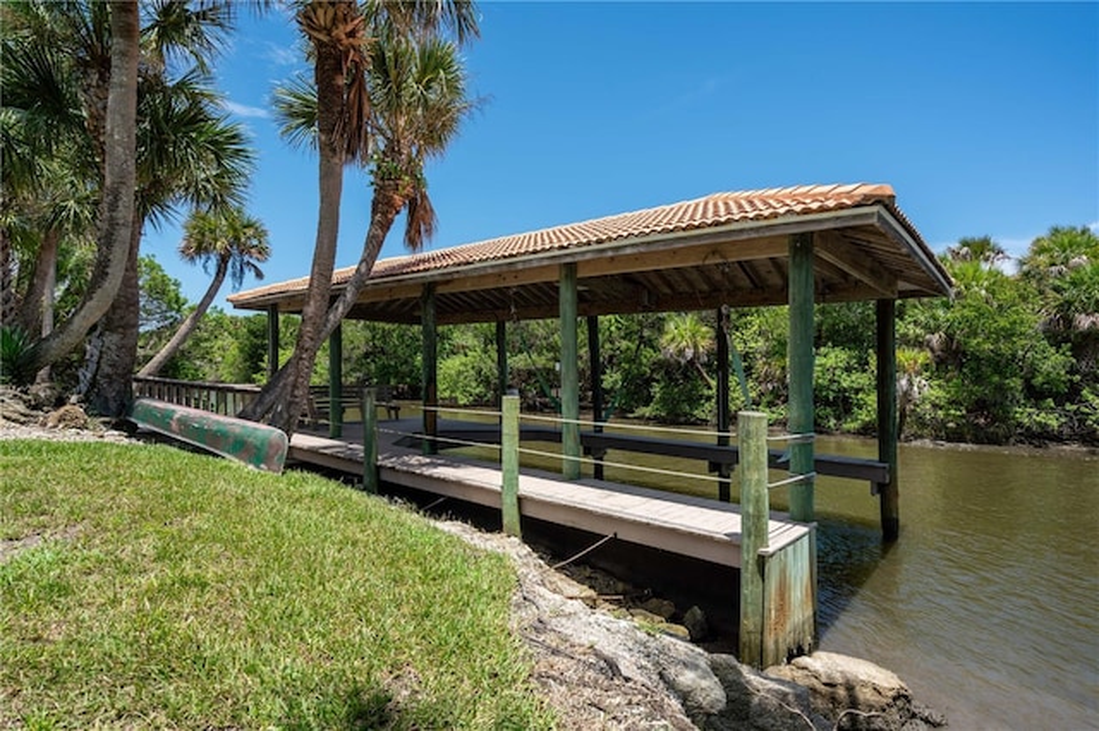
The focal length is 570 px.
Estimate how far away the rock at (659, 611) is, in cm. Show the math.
Opposite edges: (641, 602), (674, 617)
True size ≈ 34.8 cm
Size in the image = sqrt((674 - 641)^2 + (617 - 602)^2) = 36 px
Depth = focal length * true size / size in the image = 570 * 34.8 / 36 = 551.0 cm
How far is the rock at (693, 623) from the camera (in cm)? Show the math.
Opposite edges: (689, 608), (704, 639)
True size ≈ 31.6 cm
Size in the image = sqrt((704 - 689)^2 + (639 - 608)^2) = 34 px
Depth = focal length * true size / size in the image = 570 * 31.6 / 34 = 529.8 cm
